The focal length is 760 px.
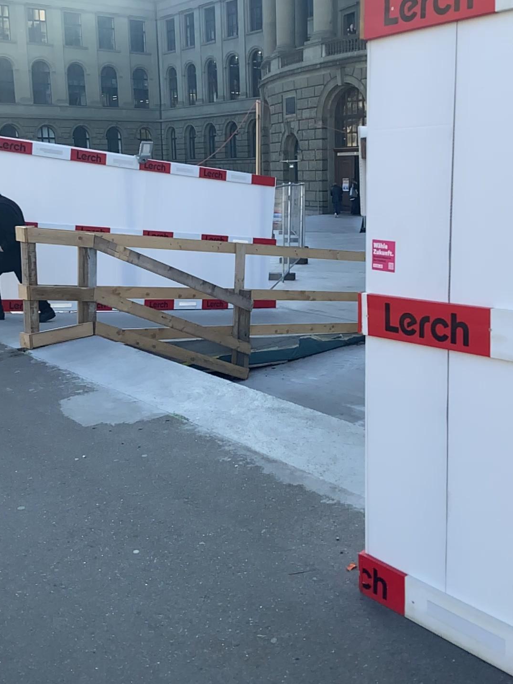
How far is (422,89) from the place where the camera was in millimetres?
2305

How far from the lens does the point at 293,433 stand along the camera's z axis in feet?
14.6

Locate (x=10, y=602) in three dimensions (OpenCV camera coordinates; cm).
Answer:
(-90, 95, 288)

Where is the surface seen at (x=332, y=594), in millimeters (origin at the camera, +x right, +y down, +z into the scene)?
(279, 917, 2827)

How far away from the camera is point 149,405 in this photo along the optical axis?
16.3ft

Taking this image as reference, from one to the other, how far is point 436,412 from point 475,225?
24.4 inches

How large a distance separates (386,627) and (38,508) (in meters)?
1.76

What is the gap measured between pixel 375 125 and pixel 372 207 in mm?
273

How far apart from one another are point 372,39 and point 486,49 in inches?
16.9

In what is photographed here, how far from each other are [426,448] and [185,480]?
166 centimetres

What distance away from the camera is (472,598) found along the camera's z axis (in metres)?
2.46

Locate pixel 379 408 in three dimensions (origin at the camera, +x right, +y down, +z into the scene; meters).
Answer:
(0.43, 0.23, 2.67)

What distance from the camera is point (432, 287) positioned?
2.40 meters

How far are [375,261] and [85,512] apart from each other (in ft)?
6.11

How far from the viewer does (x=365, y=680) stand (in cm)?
238

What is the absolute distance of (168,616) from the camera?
8.98 feet

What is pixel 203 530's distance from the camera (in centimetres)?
334

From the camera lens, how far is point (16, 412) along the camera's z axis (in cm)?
493

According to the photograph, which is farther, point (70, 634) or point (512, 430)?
point (70, 634)
